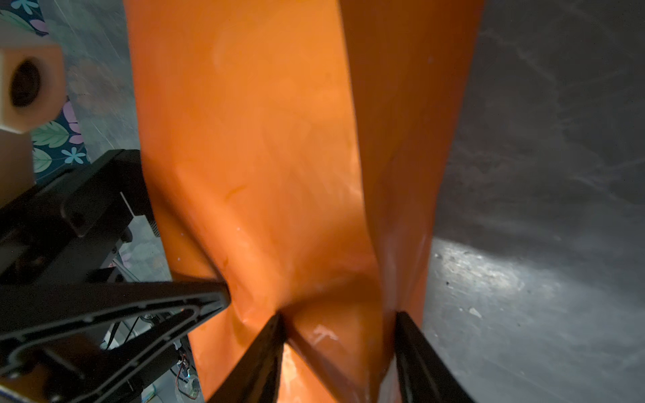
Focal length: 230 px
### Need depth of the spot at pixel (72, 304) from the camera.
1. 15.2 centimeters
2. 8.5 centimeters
2

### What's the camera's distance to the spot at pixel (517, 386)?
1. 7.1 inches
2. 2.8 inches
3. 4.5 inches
3

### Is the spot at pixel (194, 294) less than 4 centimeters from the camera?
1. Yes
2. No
2

